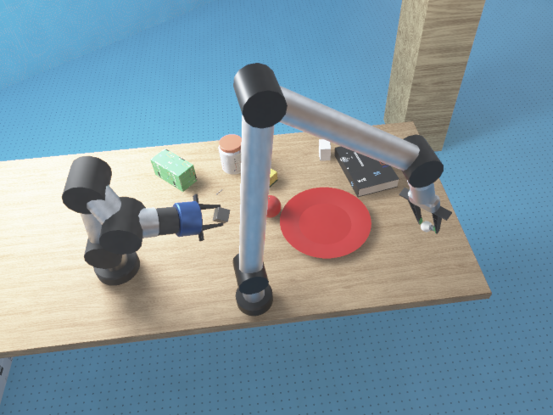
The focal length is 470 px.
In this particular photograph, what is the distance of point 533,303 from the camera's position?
1.99m

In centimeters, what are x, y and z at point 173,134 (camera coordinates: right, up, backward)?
(-61.5, 43.7, -282.5)

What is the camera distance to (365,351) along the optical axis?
1889 mm

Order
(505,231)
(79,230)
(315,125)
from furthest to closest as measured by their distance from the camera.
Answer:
(505,231), (79,230), (315,125)

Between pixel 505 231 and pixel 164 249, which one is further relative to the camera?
pixel 505 231

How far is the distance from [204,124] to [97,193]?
192.8 cm

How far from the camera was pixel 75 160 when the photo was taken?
105.0 cm

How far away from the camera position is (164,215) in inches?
42.27

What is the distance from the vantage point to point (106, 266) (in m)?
1.21

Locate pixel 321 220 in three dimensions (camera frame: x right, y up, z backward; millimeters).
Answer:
(130, -37, -1370)

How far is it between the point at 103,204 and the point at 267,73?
19.80 inches

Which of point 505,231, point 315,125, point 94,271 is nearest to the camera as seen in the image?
point 315,125

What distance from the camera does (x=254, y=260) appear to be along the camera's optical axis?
103.5 cm

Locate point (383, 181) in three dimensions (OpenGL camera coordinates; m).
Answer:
(0.326, 0.080, -1.417)

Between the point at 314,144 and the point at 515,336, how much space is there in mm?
1169

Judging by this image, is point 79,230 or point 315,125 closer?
point 315,125

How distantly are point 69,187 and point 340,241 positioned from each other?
0.70 m

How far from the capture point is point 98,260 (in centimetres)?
118.6

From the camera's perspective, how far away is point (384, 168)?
1.45 m

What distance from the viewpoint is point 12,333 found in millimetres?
1189

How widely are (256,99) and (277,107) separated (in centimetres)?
3.8

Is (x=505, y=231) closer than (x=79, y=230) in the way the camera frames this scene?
No

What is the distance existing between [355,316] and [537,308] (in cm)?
77.6
